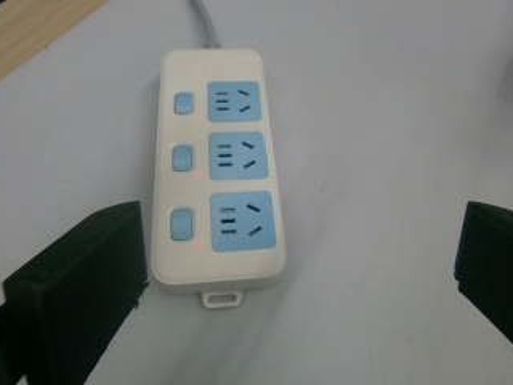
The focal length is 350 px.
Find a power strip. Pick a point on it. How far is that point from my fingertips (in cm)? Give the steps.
Where the fingertips would meet: pixel (299, 215), depth ≈ 11.4 cm
Power strip: pixel (218, 244), depth ≈ 18.5 cm
Forward = object depth - fingertip depth = 18.5 - 11.4 = 7.1 cm
Right of the fingertips ≈ -3.6 cm
Down from the fingertips ≈ 2.0 cm
Straight-line distance = √(forward² + right² + down²) = √(7.1² + (-3.6)² + 2.0²) = 8.2 cm
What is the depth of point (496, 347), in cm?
20.2
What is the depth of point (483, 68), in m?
0.305
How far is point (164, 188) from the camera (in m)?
0.197
